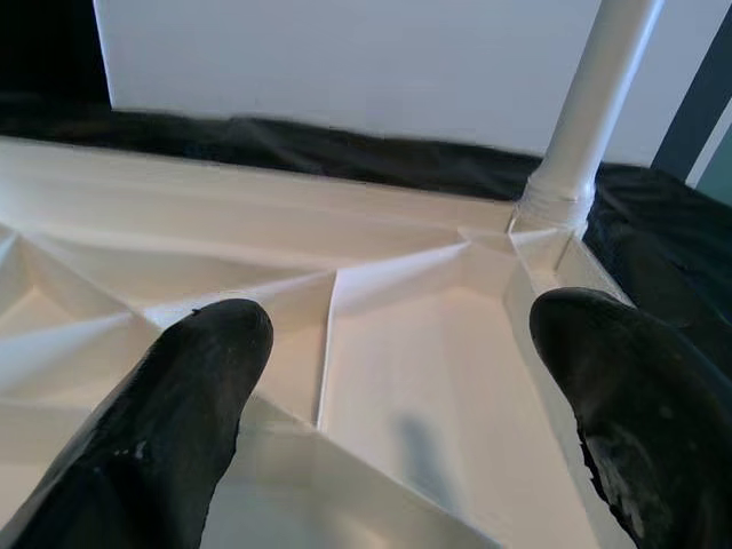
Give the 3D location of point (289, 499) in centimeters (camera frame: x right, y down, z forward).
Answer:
(-2.4, 7.4, 14.8)

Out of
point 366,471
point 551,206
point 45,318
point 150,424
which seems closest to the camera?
point 150,424

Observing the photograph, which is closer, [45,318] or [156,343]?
[156,343]

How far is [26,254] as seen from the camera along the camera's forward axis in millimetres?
237

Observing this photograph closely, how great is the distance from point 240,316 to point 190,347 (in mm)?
18

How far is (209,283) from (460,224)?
0.538 ft

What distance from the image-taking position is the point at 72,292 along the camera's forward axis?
0.22m

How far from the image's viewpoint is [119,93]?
61.2 centimetres

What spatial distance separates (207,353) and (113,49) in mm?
665

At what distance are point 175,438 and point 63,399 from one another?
14.1cm

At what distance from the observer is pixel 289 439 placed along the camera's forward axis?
0.15 meters

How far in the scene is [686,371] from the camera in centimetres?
6.5

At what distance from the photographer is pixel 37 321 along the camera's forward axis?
0.21 meters

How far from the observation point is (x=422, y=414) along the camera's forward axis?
0.19 metres

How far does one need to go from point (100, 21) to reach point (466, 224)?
21.94 inches

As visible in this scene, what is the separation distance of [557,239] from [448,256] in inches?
2.85

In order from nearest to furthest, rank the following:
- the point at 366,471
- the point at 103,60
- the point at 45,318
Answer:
the point at 366,471 < the point at 45,318 < the point at 103,60

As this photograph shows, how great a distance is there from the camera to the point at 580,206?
291 mm

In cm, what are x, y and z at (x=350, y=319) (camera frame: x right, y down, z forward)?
(-0.8, 2.6, 23.5)

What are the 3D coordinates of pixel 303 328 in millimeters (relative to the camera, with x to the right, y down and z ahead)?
(-31, 29, 226)

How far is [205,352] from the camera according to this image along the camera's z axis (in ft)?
0.24

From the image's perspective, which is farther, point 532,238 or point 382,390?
point 532,238

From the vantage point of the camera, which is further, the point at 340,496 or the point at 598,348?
the point at 340,496
